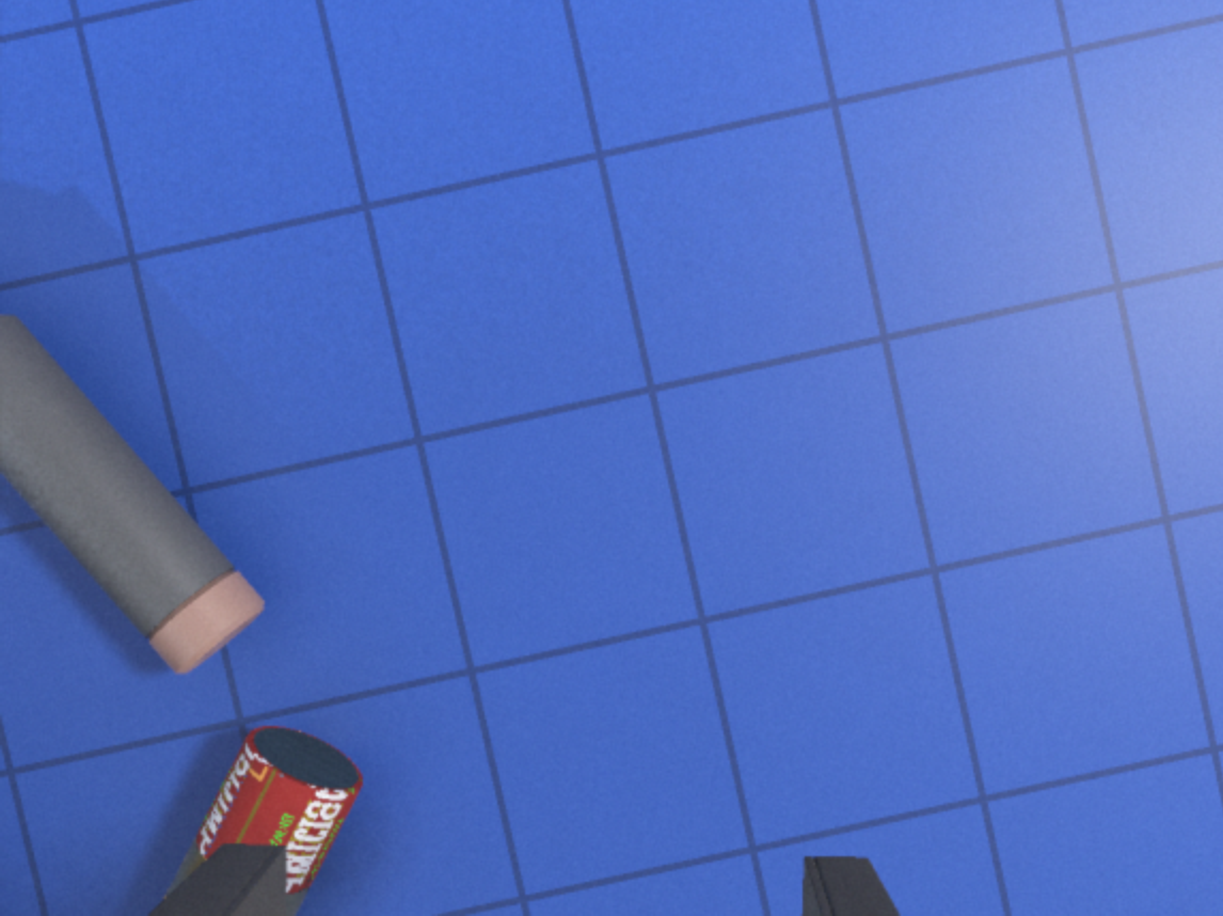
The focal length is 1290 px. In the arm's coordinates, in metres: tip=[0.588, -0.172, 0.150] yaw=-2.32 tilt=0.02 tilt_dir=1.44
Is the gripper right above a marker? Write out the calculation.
Marker: pixel (114, 509)
Where the gripper would land: (602, 681)
Error right in the image: about -0.080 m
Error up in the image: about 0.030 m
Image right, in the arm's axes = (cos(yaw), sin(yaw)) = (cos(-2.32), sin(-2.32)) = (-0.681, -0.732)
Image up, in the arm's axes = (-sin(yaw), cos(yaw)) = (0.732, -0.681)
Move = error right * image right + error up * image up = -0.080 * (-0.681, -0.732) + 0.030 * (0.732, -0.681) = (0.076, 0.038) m
New position = tip + move = (0.588, -0.172) + (0.076, 0.038) = (0.664, -0.134) m
Length of the move = sqrt(0.076^2 + 0.038^2) = 0.085 m
Lined up (within 0.02 m)? 0.085 >= 0.02, so no
